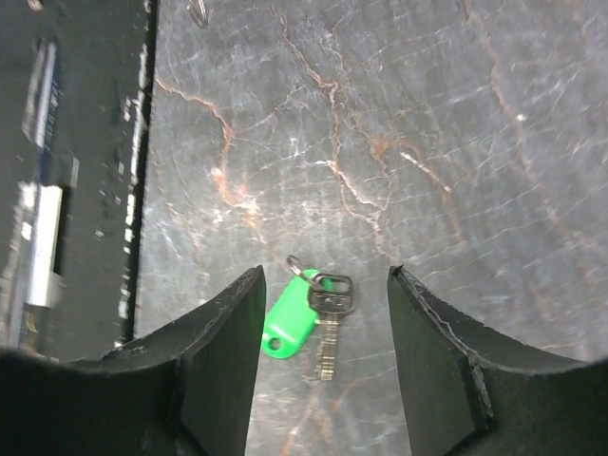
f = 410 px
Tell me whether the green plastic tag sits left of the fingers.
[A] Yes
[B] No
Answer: A
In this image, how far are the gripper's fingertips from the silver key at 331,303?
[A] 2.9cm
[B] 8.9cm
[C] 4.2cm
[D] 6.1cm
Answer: D
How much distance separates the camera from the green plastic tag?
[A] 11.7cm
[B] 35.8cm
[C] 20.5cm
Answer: C
